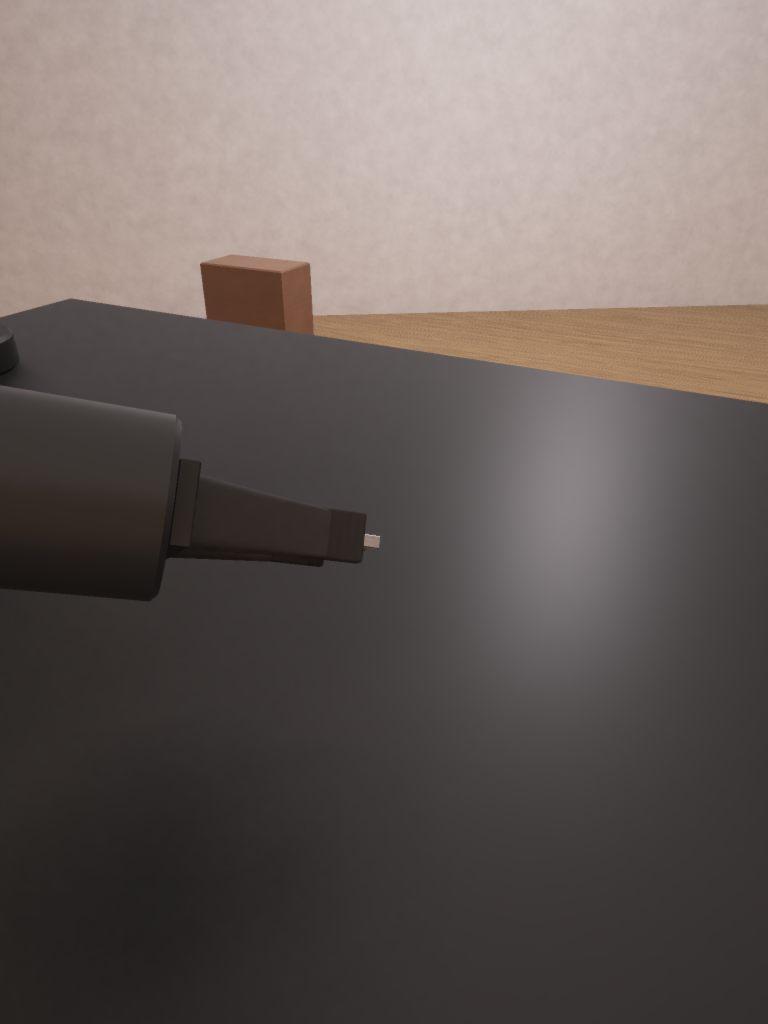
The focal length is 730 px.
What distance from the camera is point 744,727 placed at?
31.7 cm

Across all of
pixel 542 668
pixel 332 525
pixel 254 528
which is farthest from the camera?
pixel 542 668

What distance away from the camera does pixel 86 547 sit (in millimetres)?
186

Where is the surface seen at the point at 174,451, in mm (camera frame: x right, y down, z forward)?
(-56, -16, 195)

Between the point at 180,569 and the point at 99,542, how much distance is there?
24.4cm

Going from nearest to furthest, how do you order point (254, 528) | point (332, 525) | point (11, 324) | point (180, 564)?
point (254, 528) < point (332, 525) < point (180, 564) < point (11, 324)

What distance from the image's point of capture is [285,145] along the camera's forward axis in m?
3.092

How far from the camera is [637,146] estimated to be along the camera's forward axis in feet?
10.511

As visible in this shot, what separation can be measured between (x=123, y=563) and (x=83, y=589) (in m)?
0.016

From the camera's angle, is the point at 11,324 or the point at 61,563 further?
the point at 11,324

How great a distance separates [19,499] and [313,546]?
0.092 meters

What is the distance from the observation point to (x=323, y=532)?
0.244 meters

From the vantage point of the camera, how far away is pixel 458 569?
1.390 feet

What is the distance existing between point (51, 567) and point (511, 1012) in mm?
186

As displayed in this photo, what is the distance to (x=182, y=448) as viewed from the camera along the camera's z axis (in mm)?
572

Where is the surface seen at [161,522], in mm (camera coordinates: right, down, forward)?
(-58, 3, 190)

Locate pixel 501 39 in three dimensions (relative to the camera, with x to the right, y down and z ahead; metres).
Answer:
(0.478, -1.923, 2.965)

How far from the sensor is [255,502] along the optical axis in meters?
0.225

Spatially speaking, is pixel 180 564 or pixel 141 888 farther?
pixel 180 564

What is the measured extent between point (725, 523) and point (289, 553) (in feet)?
1.120

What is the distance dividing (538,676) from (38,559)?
0.236 m

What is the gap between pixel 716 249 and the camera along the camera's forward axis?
3453 mm
